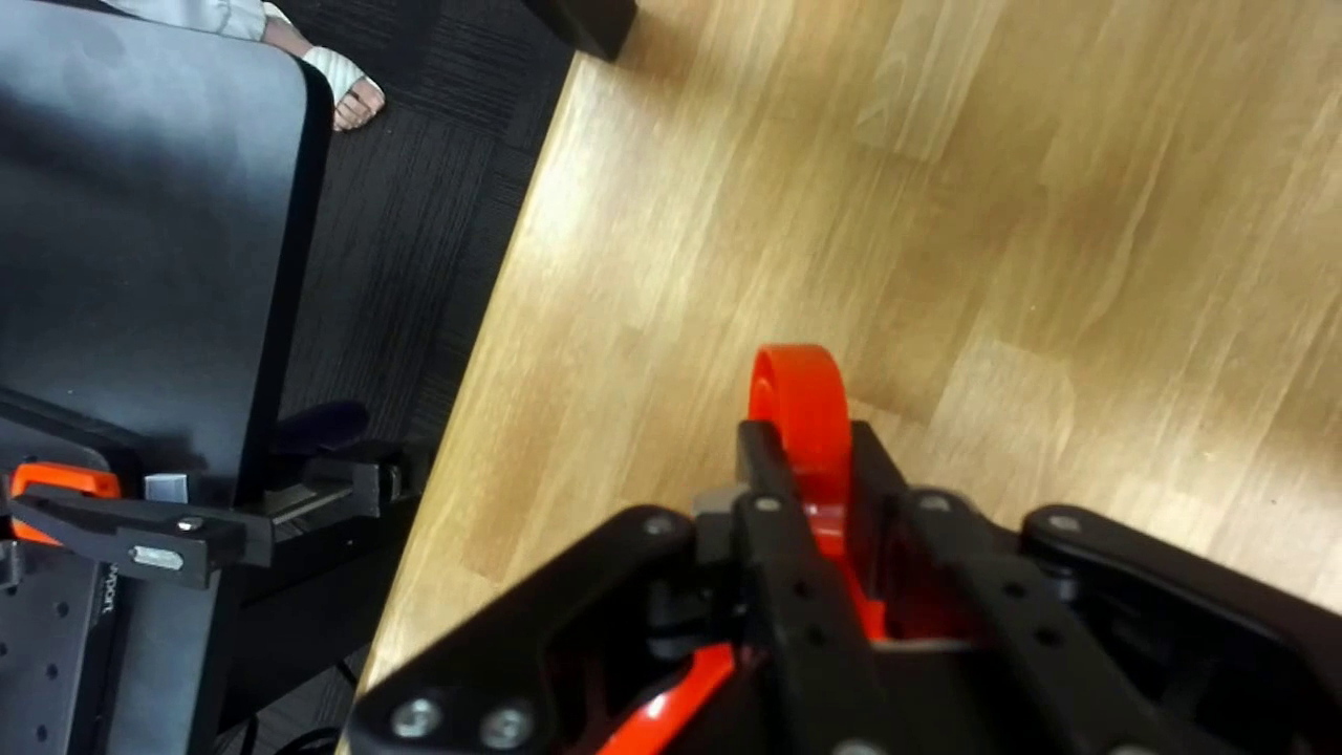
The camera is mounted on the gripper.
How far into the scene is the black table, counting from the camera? 27.9cm
